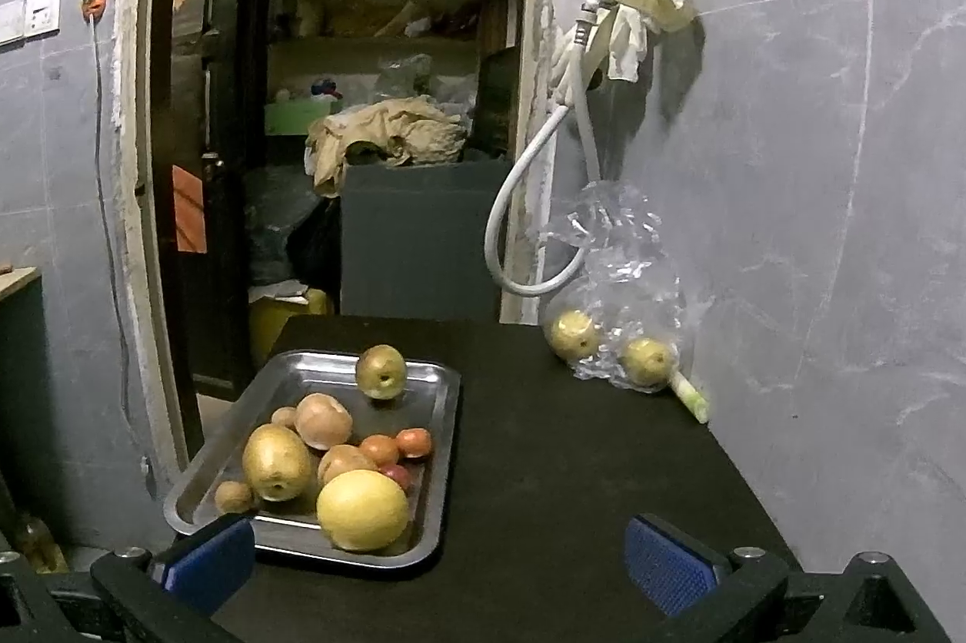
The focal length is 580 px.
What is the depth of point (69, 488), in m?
1.21
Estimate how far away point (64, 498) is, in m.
1.22
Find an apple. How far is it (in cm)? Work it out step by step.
Location: (381, 372)
Endpoints: (378, 401), (384, 344)
Span in pixels = √((384 − 378)² + (401 − 344)²) = 57 px
Physical span ≈ 5.6 cm
Depth = focal length × physical span ÷ span in pixels = 580 × 5.6 ÷ 57 = 57.0 cm
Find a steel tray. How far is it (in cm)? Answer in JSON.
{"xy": [441, 405], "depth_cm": 57.2}
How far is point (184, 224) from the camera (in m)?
1.75
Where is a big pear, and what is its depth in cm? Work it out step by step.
Location: (278, 462)
Endpoints: (251, 488), (300, 439)
Span in pixels = √((300 − 251)² + (488 − 439)²) = 69 px
Physical span ≈ 5.2 cm
Depth = focal length × physical span ÷ span in pixels = 580 × 5.2 ÷ 69 = 43.7 cm
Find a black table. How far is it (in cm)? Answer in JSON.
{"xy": [549, 466], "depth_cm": 49.9}
